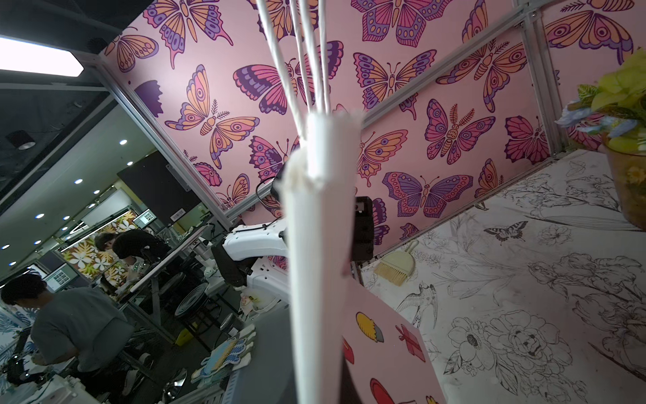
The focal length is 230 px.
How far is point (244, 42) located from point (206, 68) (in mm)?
128

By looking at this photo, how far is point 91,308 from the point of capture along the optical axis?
1.934 meters

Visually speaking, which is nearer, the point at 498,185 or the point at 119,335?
the point at 498,185

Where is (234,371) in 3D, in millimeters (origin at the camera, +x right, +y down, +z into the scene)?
(-27, 53, 75)

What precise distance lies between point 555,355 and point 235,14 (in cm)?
94.3

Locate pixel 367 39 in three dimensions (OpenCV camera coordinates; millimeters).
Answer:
(136, -404, 618)

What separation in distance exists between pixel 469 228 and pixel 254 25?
2.602 ft

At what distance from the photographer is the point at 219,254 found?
0.499m

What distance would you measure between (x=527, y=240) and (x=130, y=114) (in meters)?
1.087

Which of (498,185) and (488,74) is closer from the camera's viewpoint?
(488,74)

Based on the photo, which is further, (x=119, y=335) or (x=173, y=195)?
(x=119, y=335)

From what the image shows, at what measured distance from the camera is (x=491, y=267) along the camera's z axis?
526mm

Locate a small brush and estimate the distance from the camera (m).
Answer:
(394, 266), 0.702 m

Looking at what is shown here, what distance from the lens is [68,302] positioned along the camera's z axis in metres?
1.843

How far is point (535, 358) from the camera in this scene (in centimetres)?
37.3

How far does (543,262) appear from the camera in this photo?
471mm

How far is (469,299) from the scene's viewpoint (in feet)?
1.647

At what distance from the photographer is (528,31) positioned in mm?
591
